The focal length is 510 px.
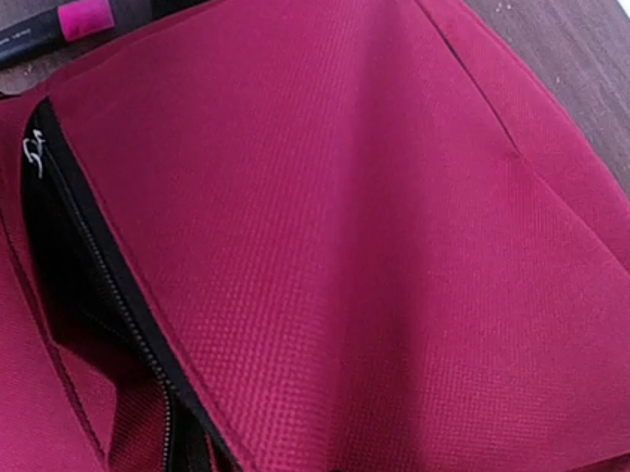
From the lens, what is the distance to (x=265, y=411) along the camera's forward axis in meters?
0.085

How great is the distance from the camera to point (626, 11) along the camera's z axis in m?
0.384

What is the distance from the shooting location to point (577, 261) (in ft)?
0.598

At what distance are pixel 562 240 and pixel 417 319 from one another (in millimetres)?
77

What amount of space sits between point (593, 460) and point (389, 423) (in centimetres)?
8.3

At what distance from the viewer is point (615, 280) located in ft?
0.594

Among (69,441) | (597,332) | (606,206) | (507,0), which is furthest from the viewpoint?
(507,0)

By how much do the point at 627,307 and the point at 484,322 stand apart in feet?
0.232

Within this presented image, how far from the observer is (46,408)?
15.0 cm

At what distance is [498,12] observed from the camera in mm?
344

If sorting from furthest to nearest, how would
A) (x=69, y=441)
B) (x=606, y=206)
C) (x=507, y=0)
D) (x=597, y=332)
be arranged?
1. (x=507, y=0)
2. (x=606, y=206)
3. (x=597, y=332)
4. (x=69, y=441)

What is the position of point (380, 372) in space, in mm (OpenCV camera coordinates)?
(19, 40, 145)

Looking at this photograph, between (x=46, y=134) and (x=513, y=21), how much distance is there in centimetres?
34.1

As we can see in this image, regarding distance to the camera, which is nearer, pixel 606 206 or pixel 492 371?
pixel 492 371

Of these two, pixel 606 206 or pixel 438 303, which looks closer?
pixel 438 303

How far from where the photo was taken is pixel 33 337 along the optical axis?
15.8cm

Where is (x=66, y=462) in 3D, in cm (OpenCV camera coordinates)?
(-8.3, 7.7, 14.5)

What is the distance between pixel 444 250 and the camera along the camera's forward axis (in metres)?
0.170

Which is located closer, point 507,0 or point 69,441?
point 69,441

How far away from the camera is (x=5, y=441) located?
0.471 ft

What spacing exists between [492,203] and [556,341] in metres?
0.058

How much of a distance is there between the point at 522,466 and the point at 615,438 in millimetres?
43

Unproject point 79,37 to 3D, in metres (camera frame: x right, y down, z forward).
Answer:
(-0.144, -0.121, 0.271)
